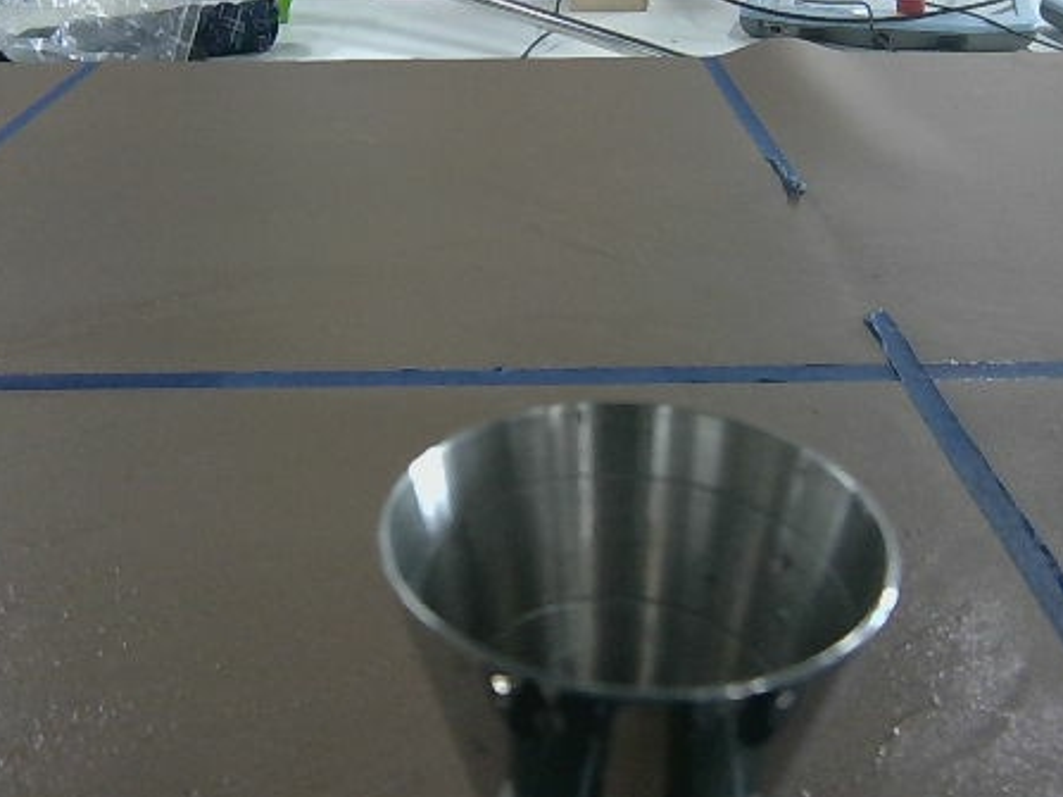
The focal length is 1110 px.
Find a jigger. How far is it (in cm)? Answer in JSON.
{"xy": [640, 588], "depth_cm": 21.5}
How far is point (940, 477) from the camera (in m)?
0.313
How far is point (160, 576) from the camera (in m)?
0.278
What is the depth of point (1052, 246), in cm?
45.4
